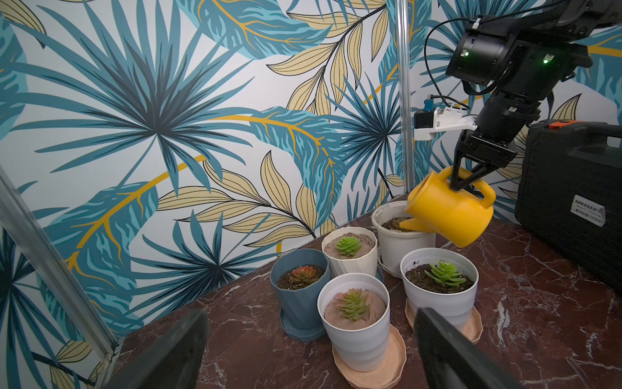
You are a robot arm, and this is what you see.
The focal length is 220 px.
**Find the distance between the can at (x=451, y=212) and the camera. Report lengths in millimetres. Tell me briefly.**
Measured from the camera, the can at (x=451, y=212) is 396 millimeters away.

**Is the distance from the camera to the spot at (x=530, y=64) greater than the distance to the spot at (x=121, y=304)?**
Nope.

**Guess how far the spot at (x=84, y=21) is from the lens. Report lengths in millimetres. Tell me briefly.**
The spot at (x=84, y=21) has a depth from the camera of 468 millimeters.

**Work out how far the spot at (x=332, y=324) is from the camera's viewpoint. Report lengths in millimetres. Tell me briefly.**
The estimated depth of the spot at (x=332, y=324) from the camera is 389 millimeters.

